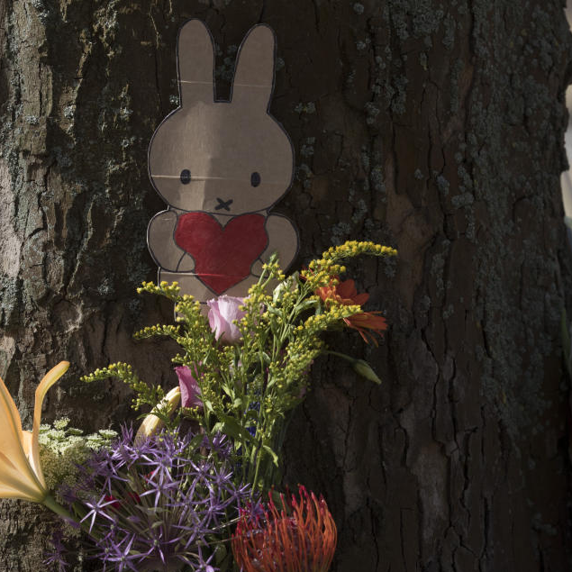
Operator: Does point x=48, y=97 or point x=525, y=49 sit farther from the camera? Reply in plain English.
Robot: Comparing how far point x=48, y=97 and point x=525, y=49 are from the camera, the farther is point x=525, y=49.
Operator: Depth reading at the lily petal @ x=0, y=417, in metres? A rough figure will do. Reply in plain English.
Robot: The estimated depth of the lily petal @ x=0, y=417 from the camera is 0.69 m.
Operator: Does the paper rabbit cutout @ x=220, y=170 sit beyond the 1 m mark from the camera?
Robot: no
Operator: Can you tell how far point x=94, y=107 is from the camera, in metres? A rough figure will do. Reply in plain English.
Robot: The range from the camera to point x=94, y=107 is 0.79 m.
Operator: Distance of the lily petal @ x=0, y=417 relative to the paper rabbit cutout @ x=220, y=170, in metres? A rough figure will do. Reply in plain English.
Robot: In the real scene, the paper rabbit cutout @ x=220, y=170 and the lily petal @ x=0, y=417 are separated by 0.25 m, point to point.
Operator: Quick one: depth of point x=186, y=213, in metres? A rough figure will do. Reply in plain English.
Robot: The camera is separated from point x=186, y=213 by 0.79 m.
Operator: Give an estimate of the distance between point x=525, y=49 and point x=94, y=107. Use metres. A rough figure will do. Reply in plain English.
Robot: The vector from point x=525, y=49 to point x=94, y=107 has a length of 0.39 m.
